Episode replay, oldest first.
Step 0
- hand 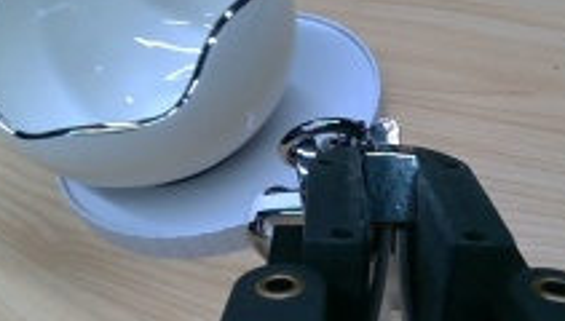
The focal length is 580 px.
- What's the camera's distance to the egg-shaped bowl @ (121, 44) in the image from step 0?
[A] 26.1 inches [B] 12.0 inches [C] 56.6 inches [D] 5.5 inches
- B
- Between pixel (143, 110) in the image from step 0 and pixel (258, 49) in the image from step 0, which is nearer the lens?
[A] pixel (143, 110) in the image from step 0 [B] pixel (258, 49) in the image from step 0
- B
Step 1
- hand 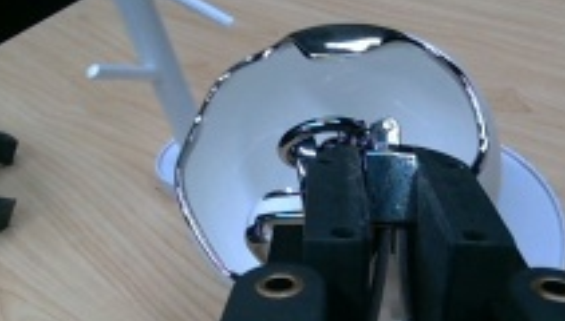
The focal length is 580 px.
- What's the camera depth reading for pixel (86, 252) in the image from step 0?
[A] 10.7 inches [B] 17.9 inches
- A
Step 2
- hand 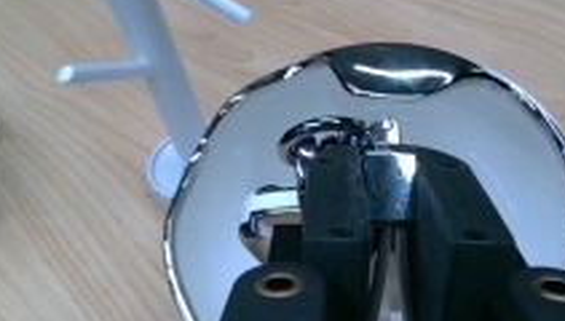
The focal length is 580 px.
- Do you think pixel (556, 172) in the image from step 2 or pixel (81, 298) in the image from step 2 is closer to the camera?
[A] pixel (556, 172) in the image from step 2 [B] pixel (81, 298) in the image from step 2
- A
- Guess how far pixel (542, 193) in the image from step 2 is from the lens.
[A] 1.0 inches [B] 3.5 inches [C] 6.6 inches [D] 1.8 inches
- C
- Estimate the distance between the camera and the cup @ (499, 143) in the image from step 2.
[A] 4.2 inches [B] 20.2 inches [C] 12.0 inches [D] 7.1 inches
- D
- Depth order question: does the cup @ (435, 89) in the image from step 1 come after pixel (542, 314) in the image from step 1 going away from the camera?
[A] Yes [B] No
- A
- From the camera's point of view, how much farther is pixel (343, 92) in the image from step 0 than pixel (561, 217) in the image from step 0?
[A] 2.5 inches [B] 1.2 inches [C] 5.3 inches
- A
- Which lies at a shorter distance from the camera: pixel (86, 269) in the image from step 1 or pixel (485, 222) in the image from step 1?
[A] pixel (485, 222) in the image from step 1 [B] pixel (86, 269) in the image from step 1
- A
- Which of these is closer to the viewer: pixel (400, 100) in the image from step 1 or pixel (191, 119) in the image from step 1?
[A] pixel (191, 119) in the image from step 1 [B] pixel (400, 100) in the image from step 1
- B
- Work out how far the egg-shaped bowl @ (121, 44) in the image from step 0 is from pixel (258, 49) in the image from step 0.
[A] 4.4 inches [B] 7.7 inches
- A
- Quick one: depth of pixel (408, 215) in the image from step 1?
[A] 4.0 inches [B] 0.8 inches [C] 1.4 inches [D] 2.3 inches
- A
